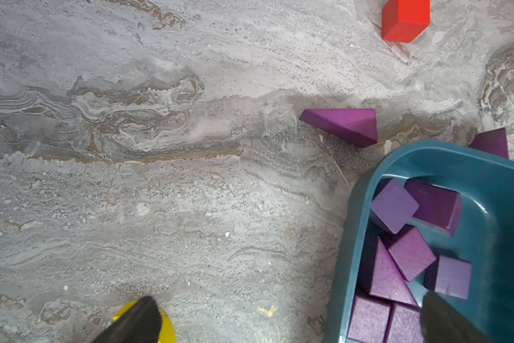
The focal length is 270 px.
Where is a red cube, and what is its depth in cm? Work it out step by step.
Pixel: (407, 6)
Opposite edges: (382, 12), (430, 17)
Apparent size = √((430 − 382)² + (17 − 12)²) = 48 px
Real size ≈ 4.1 cm
Distance from the camera = focal length × real size ÷ apparent size = 270 × 4.1 ÷ 48 = 23.1 cm
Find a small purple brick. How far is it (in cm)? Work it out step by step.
Pixel: (394, 206)
Opposite edges: (377, 225), (406, 191)
Apparent size = √((406 − 377)² + (225 − 191)²) = 45 px
Real size ≈ 3.3 cm
Distance from the camera = focal length × real size ÷ apparent size = 270 × 3.3 ÷ 45 = 19.8 cm
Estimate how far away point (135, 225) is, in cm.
20.9
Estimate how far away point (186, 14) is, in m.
0.23
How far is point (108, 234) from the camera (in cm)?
20.6
